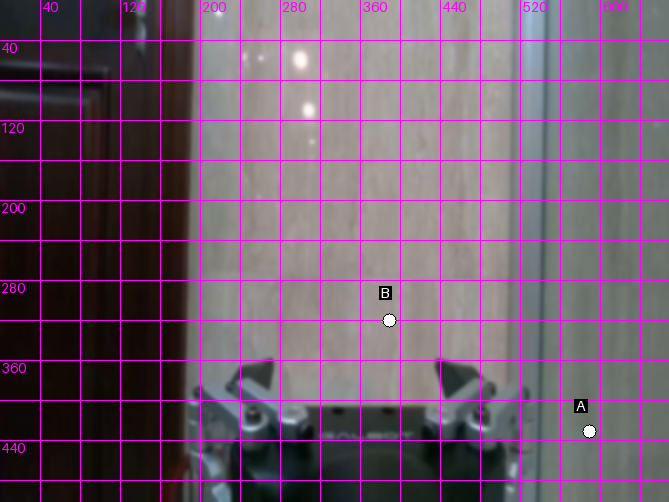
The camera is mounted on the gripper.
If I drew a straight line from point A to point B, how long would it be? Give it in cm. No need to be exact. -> 36
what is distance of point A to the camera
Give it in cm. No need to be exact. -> 56
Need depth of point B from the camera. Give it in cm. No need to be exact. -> 54
